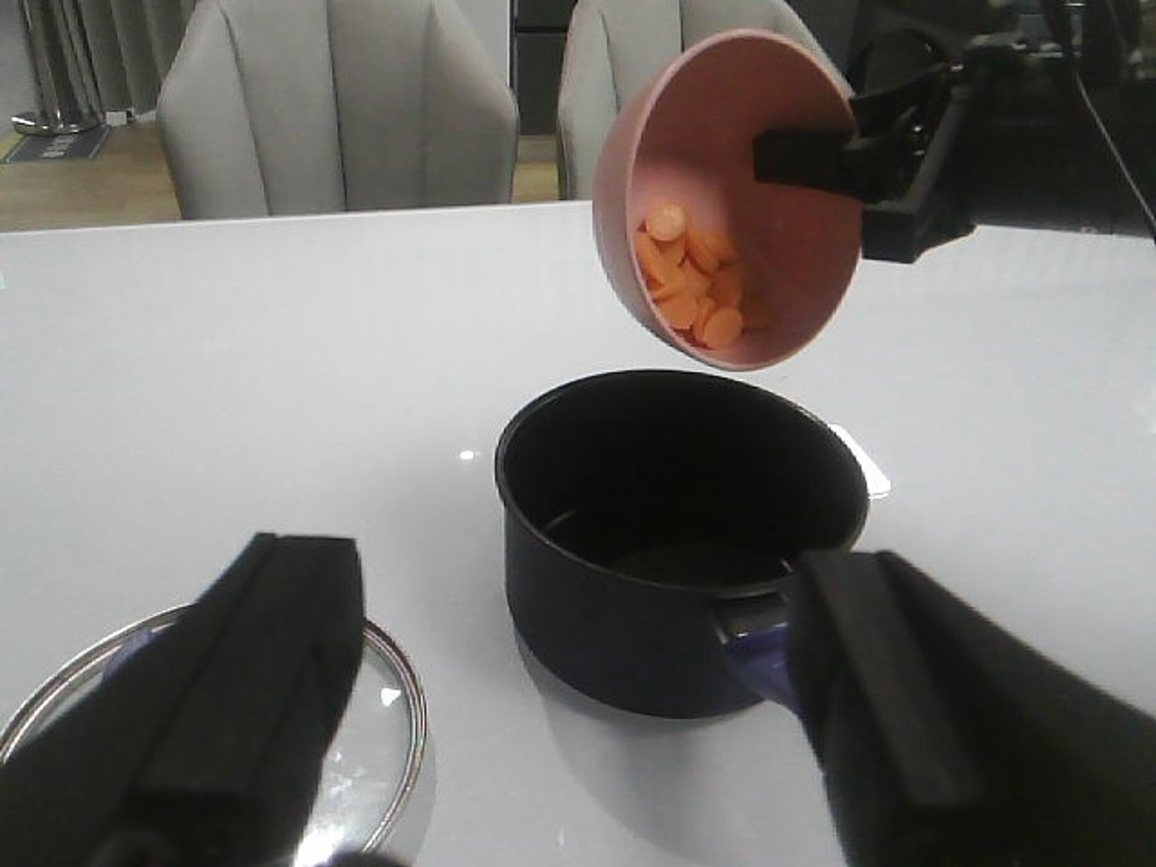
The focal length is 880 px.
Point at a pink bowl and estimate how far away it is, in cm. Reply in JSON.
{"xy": [676, 145], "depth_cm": 37.7}
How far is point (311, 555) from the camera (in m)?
0.098
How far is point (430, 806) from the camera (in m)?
0.355
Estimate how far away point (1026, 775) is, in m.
0.073
